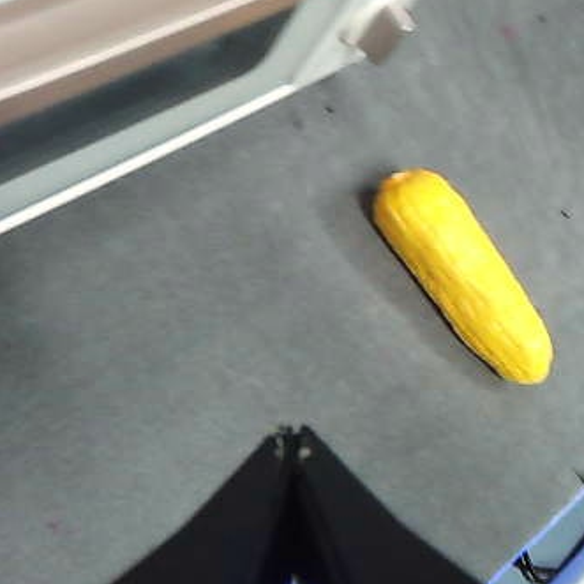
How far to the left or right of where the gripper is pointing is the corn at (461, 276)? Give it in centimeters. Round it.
right 9 centimeters
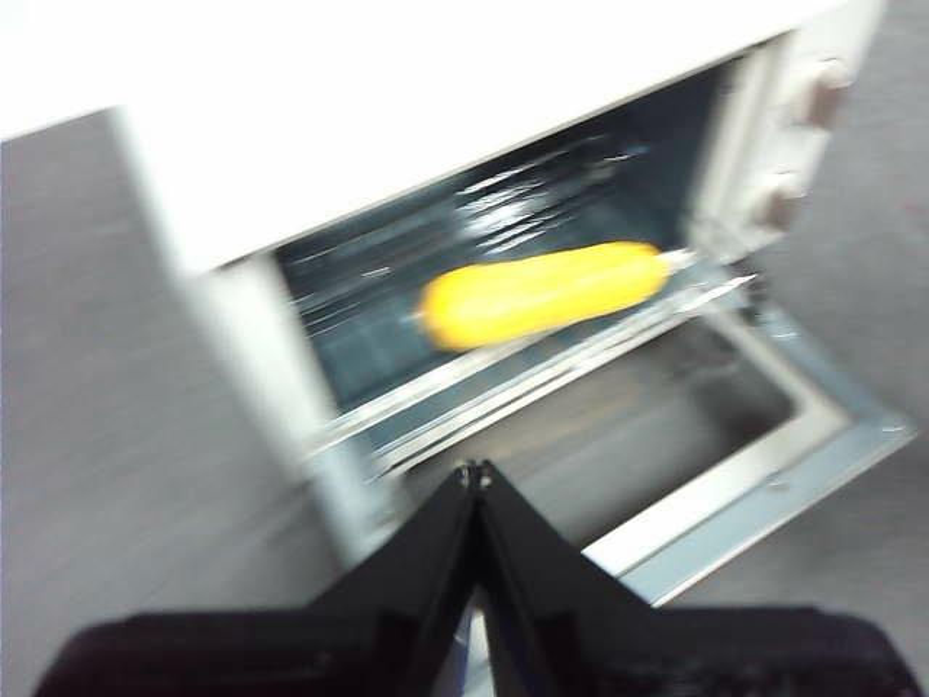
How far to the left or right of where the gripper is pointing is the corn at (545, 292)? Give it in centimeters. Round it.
right 4 centimeters
